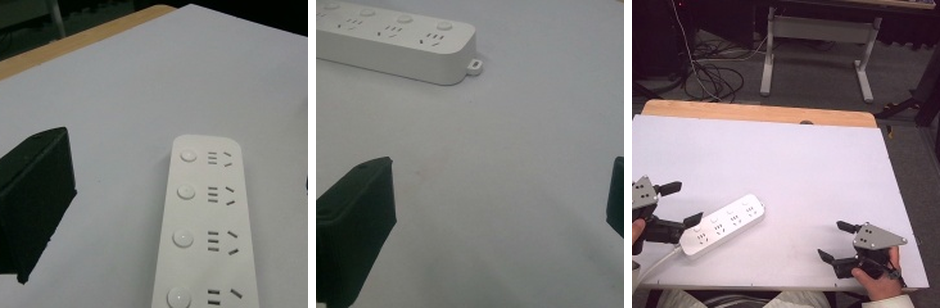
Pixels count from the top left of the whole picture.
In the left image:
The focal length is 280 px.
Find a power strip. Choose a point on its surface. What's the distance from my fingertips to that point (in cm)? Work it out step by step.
Where the fingertips would meet: at (195, 159), depth ≈ 11.2 cm
Power strip: at (200, 217), depth ≈ 21.7 cm
Forward = object depth - fingertip depth = 21.7 - 11.2 = 10.5 cm
Right of the fingertips ≈ 1.4 cm
Down from the fingertips ≈ 4.7 cm
Total distance = √(forward² + right² + down²) = √(10.5² + 1.4² + 4.7²) = 11.6 cm
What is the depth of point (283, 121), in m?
0.35
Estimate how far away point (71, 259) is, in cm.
22.2
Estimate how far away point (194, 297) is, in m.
0.18
